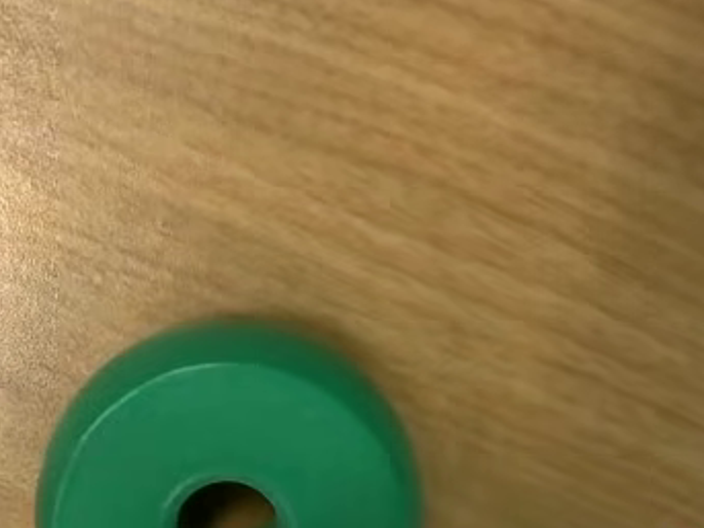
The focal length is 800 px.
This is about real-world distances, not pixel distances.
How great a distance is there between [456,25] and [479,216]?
3.0cm

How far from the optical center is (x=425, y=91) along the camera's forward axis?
13.0cm

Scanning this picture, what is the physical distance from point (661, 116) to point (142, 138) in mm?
83

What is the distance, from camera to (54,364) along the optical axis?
12.5 centimetres

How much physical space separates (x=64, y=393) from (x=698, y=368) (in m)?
0.10

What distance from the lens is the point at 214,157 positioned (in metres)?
0.13

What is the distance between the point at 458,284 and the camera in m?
0.13

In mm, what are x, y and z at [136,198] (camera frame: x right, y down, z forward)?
(-34, -11, 125)

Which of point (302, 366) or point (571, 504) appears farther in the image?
point (571, 504)

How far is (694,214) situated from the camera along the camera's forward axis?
13.7 centimetres

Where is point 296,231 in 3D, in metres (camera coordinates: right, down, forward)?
(-0.009, -0.005, 0.129)

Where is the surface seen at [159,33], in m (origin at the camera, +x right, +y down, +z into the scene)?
(-0.030, -0.036, 0.124)

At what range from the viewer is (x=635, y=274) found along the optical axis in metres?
0.14

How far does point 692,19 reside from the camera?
5.32 inches

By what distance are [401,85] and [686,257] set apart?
2.15 inches

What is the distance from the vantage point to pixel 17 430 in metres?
0.12

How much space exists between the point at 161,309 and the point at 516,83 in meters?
0.07

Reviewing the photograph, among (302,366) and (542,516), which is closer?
(302,366)

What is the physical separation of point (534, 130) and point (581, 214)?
16 mm

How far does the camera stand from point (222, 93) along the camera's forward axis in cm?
12.5
